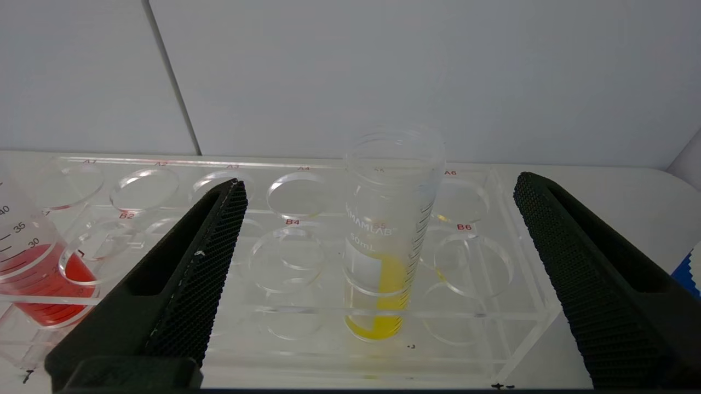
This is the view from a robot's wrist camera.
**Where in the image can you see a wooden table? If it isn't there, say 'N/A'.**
N/A

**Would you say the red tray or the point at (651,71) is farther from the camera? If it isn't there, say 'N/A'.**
N/A

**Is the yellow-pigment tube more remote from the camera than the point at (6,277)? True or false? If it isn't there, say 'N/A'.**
false

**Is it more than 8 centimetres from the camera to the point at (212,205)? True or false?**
true

